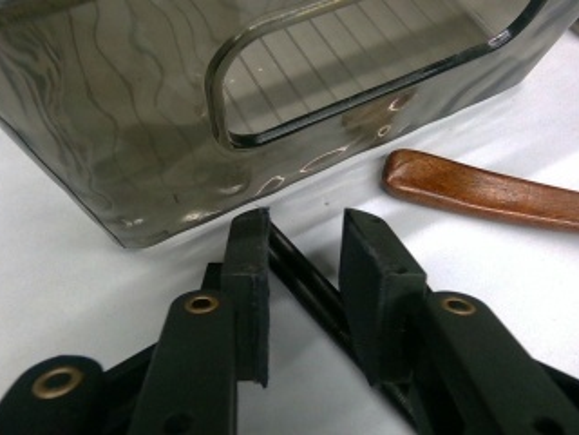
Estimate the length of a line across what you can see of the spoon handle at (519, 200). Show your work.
Actual size ≈ 1.3 cm
Endpoints: (514, 221), (524, 180)
Size in the image = √((524 - 514)² + (221 - 180)²) = 42 px
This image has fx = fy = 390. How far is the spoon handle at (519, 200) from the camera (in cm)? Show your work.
Depth = focal length · actual size / size in the image = 390 · 1.3 / 42 = 12.1 cm
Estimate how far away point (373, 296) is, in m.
0.074
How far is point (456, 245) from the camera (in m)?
0.118
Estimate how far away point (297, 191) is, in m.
0.124
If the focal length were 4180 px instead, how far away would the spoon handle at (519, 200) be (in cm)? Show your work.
Depth = focal length · actual size / size in the image = 4180 · 1.3 / 42 = 129.4 cm
